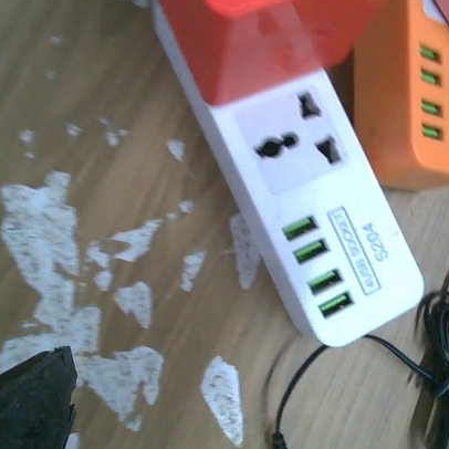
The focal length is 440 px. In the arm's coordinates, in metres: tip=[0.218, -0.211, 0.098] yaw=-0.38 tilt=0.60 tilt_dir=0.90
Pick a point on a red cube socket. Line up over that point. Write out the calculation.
Red cube socket: pixel (258, 19)
Spot straight below the gripper: (235, 329)
Offset right in the picture: about -0.003 m
Offset up in the picture: about 0.085 m
Picture right, in the arm's axes = (cos(yaw), sin(yaw)) = (cos(-0.38), sin(-0.38)) = (0.929, -0.371)
Picture up, in the arm's axes = (-sin(yaw), cos(yaw)) = (0.371, 0.929)
Move = offset right * picture right + offset up * picture up = -0.003 * (0.929, -0.371) + 0.085 * (0.371, 0.929) = (0.029, 0.080) m
New position = tip + move = (0.218, -0.211) + (0.029, 0.080) = (0.247, -0.131) m
Distance to move = sqrt(0.029^2 + 0.080^2) = 0.085 m
Lined up to begin with (within 0.02 m)? 0.085 >= 0.02, so no
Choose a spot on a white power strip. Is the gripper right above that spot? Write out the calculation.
White power strip: pixel (310, 198)
Spot straight below the gripper: (235, 329)
Offset right in the picture: about 0.025 m
Offset up in the picture: about 0.050 m
Picture right, in the arm's axes = (cos(yaw), sin(yaw)) = (cos(-0.38), sin(-0.38)) = (0.929, -0.371)
Picture up, in the arm's axes = (-sin(yaw), cos(yaw)) = (0.371, 0.929)
Move = offset right * picture right + offset up * picture up = 0.025 * (0.929, -0.371) + 0.050 * (0.371, 0.929) = (0.042, 0.037) m
New position = tip + move = (0.218, -0.211) + (0.042, 0.037) = (0.260, -0.174) m
Distance to move = sqrt(0.042^2 + 0.037^2) = 0.056 m
Lined up (within 0.02 m)? 0.056 >= 0.02, so no
